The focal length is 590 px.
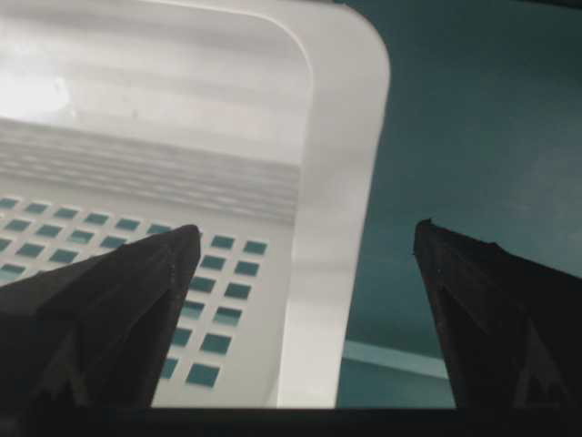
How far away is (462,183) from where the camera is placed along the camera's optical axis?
0.26 m

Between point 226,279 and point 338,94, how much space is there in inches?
5.63

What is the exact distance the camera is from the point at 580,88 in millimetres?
236

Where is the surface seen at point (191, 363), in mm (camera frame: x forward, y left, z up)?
(212, 34, -49)

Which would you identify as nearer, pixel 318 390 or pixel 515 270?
pixel 515 270

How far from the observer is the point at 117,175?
0.29 m

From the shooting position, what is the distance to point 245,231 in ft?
0.93

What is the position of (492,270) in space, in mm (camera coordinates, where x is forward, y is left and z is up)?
(110, -38, -8)

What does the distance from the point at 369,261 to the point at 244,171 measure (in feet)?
0.25

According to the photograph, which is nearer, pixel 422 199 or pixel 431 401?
pixel 422 199

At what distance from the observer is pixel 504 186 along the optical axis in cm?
26.0

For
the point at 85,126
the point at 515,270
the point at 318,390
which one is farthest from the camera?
the point at 85,126

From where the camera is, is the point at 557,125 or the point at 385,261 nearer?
the point at 557,125

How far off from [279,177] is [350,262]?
132 mm

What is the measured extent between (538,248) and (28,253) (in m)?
0.23

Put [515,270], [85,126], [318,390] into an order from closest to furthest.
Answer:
[515,270] < [318,390] < [85,126]

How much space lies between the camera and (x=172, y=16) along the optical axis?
0.25m

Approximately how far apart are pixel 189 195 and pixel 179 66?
6.2cm

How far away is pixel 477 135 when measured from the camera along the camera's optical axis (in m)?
0.25

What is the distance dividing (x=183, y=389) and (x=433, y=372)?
15.9 cm

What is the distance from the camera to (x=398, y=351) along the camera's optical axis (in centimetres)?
31.1

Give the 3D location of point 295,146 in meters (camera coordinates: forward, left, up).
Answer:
(0.269, -0.004, 0.037)

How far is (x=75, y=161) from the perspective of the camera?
0.29 m
